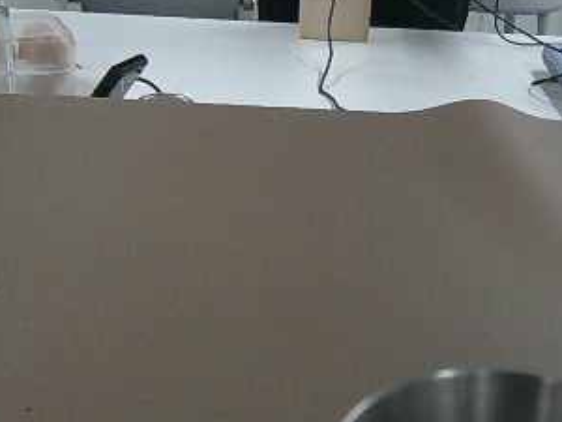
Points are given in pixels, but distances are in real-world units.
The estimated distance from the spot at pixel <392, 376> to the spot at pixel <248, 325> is 2.4 in.
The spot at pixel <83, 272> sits 14.6 in from the camera.
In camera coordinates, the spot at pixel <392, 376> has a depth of 12.4 in.
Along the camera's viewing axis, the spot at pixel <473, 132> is 21.3 in out.
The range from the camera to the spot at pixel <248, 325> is 13.4 in.
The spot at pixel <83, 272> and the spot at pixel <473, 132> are 10.9 in apart.
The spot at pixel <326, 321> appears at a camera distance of 13.6 in.
